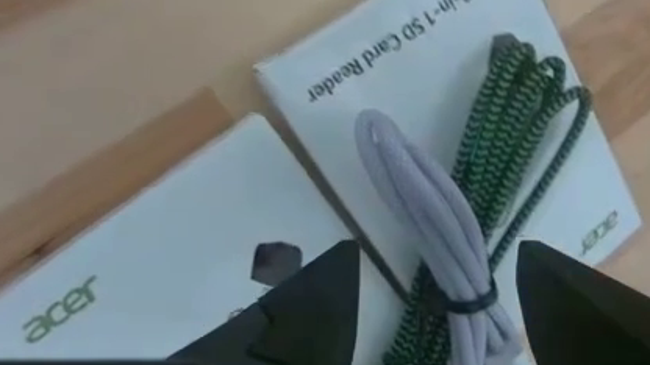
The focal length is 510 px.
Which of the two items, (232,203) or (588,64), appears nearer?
(232,203)

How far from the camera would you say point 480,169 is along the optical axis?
137 millimetres

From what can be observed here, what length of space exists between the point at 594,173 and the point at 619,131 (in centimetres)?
3.2

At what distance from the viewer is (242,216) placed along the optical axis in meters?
0.14

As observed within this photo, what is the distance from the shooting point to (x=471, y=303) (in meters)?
0.12

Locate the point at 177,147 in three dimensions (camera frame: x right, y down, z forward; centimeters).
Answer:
(-3.9, -1.0, 14.4)

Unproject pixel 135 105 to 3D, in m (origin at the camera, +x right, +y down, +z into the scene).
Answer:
(-0.049, -0.020, 0.140)

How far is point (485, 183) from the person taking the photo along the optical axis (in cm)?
13.8

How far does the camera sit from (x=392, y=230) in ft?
0.47

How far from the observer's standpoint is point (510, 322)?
131mm

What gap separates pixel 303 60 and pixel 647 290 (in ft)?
0.56

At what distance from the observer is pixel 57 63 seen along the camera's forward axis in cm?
13.5

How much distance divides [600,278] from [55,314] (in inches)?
4.73

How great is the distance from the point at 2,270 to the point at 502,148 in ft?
0.44

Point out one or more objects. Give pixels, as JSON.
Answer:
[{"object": "white cable", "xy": [430, 255]}, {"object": "green braided cable", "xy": [508, 177]}]

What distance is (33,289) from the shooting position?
12.7 cm
